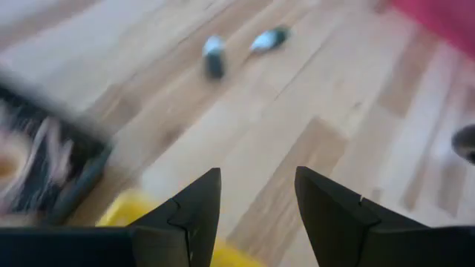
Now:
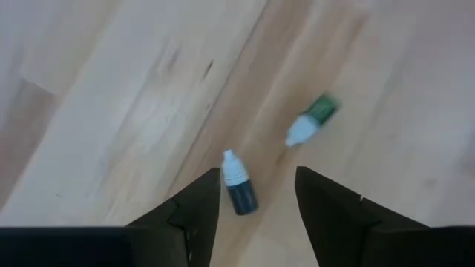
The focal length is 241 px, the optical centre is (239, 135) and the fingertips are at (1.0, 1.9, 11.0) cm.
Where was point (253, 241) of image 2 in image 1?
[217, 106]
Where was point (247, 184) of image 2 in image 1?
[222, 53]
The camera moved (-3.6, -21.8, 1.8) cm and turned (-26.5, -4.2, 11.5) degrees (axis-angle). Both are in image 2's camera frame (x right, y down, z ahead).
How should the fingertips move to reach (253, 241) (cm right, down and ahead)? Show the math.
In image 1: (217, 106)
Lens distortion: small
With the camera's turn undone = (217, 106) rotated by (26.5, 4.2, -11.5) degrees = (214, -18)
Shift in y = -18 - 241 = -259 px
Pixels from centre = -18 - 135 = -153 px
Depth = (focal length · move down - pixels from centre · move ahead) / shift = (241 · (-21.8) - (-153) · 1.8) / (-259) = (-5253.8 - (-275.4)) / (-259) = -4978.4 / (-259) = 19.2 cm
Right of the camera = (x - centre x) · depth / focal length = (253 - 239) · 19.2 / 241 = 1.1 cm
Down from the camera = (y - centre y) · depth / focal length = (241 - 135) · 19.2 / 241 = 8.4 cm
From the fingertips = (right, down, depth) - fingertips = (1.1, 8.4, 19.2) - (1.0, 1.9, 11.0) = (0.1, 6.5, 8.2) cm
Is that point where the fingertips would close? no
